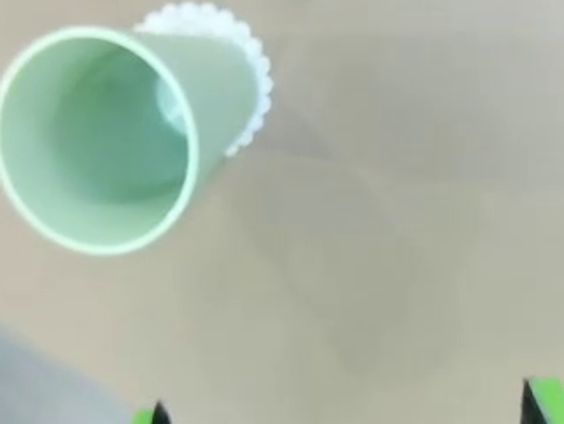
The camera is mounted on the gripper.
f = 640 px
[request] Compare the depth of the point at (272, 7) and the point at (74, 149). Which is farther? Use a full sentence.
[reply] Depth comparison of the point at (272, 7) and the point at (74, 149): the farther is the point at (272, 7).
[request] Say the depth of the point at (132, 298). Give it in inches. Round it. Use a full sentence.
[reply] In this image, the depth of the point at (132, 298) is roughly 17 inches.
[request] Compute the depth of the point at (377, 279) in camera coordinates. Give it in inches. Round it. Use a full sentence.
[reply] In this image, the depth of the point at (377, 279) is roughly 16 inches.
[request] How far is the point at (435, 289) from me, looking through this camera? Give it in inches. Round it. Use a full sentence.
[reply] The distance from the camera to the point at (435, 289) is 16 inches.
